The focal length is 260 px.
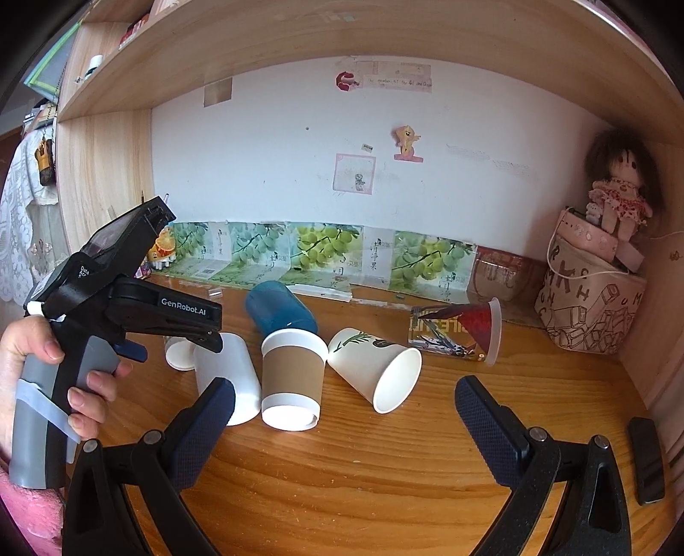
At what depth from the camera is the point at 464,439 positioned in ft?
0.73

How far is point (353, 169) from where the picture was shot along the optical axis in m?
0.42

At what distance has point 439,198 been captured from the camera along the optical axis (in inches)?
16.27

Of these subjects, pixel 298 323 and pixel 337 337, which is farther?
pixel 298 323

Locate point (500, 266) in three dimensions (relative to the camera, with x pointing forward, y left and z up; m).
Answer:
(0.440, -0.296, 0.068)

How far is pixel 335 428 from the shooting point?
238mm

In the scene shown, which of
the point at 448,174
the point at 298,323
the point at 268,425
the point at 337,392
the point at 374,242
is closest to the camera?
the point at 268,425

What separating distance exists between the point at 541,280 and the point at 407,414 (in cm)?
40.5

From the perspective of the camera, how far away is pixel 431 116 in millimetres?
345

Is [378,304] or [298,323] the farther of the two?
[378,304]

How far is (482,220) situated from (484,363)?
0.830 ft

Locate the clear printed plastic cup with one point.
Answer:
[458,332]

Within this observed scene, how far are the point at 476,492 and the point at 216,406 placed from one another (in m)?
0.23

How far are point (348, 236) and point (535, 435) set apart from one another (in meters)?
0.46

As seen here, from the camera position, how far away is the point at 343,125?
387 mm

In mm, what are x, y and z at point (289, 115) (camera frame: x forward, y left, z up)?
(393, 106, 348)

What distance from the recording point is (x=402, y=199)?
43.2 centimetres

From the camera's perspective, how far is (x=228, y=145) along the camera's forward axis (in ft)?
1.45
